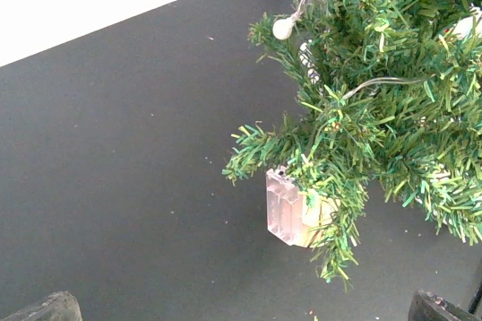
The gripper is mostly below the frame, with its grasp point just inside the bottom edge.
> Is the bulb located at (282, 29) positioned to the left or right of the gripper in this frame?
right
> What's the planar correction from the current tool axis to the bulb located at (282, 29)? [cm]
2.4 centimeters right and 6.7 centimeters up
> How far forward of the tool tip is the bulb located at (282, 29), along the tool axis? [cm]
21.5 centimeters
